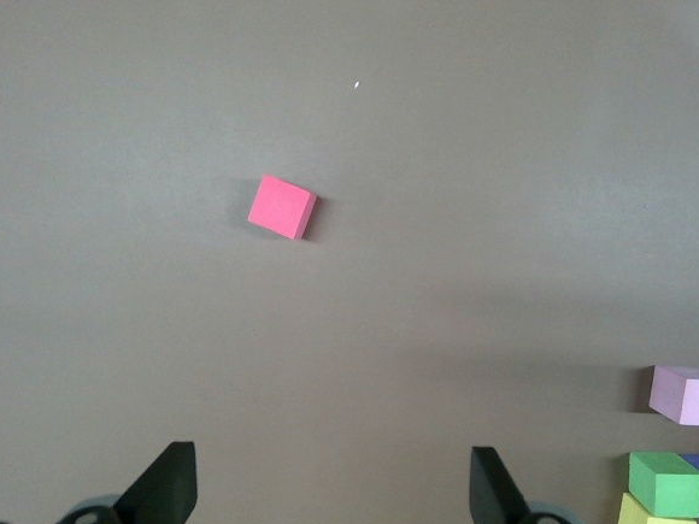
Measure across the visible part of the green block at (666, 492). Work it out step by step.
True size ≈ 8.4 cm
Edge pixels: (666, 452), (666, 517)
Size in the image = 517 - 452 = 65 px
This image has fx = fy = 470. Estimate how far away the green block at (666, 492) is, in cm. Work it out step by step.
Distance from the camera = focal length * true size / size in the image = 470 * 8.4 / 65 = 60.7 cm
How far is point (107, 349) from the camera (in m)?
0.638
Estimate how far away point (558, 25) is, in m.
0.575
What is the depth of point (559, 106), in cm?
58.8
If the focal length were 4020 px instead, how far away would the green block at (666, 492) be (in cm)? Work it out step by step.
Distance from the camera = focal length * true size / size in the image = 4020 * 8.4 / 65 = 519.5 cm
